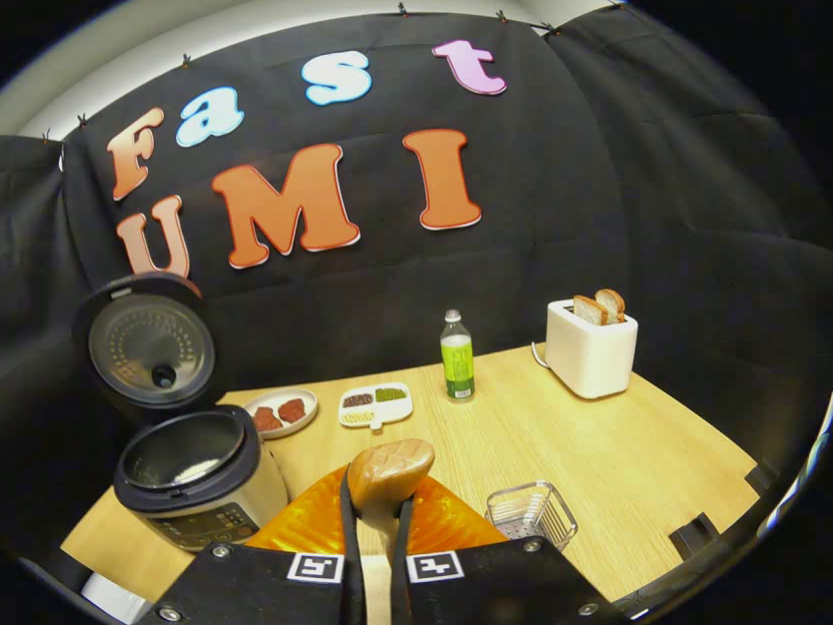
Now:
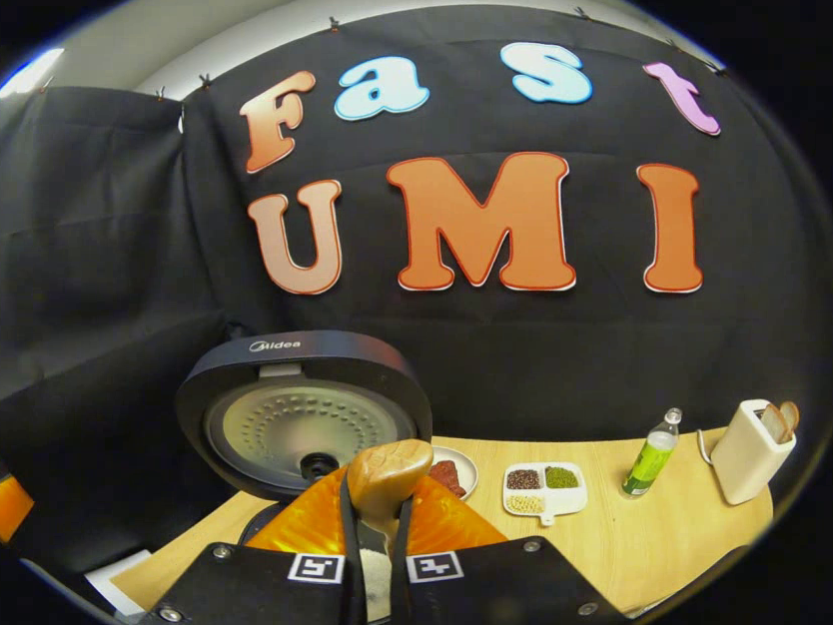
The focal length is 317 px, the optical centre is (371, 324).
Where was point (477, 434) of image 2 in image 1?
[324, 376]
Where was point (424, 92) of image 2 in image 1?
[240, 114]
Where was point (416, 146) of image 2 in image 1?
[234, 158]
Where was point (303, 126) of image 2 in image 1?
[153, 155]
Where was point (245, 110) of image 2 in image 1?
[111, 146]
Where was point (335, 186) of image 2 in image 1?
[177, 200]
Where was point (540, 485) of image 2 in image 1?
[371, 402]
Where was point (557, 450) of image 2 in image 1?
[390, 376]
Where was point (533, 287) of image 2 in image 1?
[328, 246]
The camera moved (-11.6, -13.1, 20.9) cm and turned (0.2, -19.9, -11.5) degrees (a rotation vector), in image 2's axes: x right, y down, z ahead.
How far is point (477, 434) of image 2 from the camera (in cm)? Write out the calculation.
Match in image 1: (324, 376)
Lens distortion: too large to triangulate
Depth by eye ~ 73.2 cm
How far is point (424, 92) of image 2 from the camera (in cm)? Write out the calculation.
Match in image 1: (240, 114)
Lens distortion: too large to triangulate
Depth by eye ~ 53.4 cm
